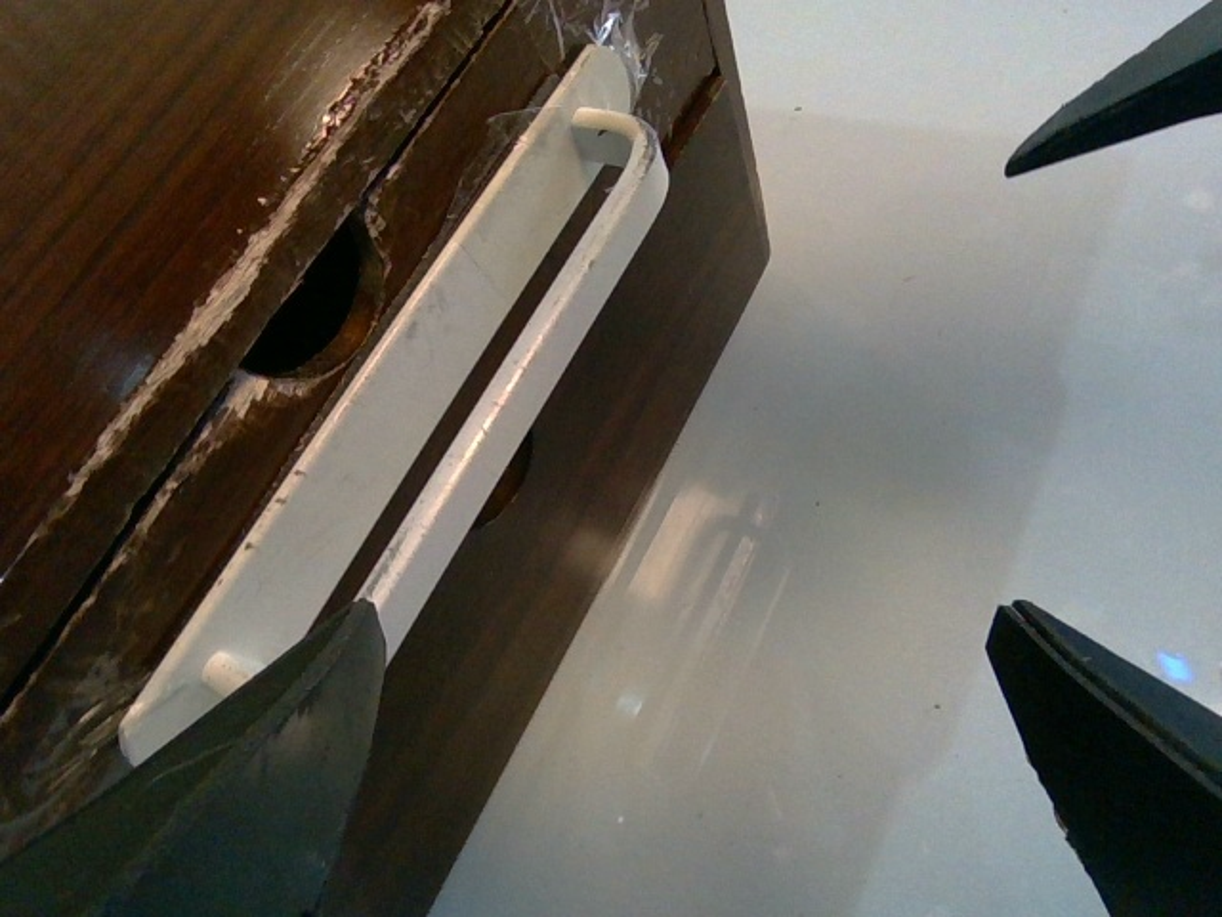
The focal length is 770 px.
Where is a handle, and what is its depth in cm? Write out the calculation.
Pixel: (260, 606)
Opposite edges: (346, 389), (492, 487)
Apparent size = √((492 - 346)² + (487 - 389)²) = 176 px
True size ≈ 3.8 cm
Depth = focal length × true size / apparent size = 770 × 3.8 / 176 = 16.6 cm
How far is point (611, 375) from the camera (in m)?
0.269
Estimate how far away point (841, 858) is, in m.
0.259
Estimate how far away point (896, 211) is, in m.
0.371
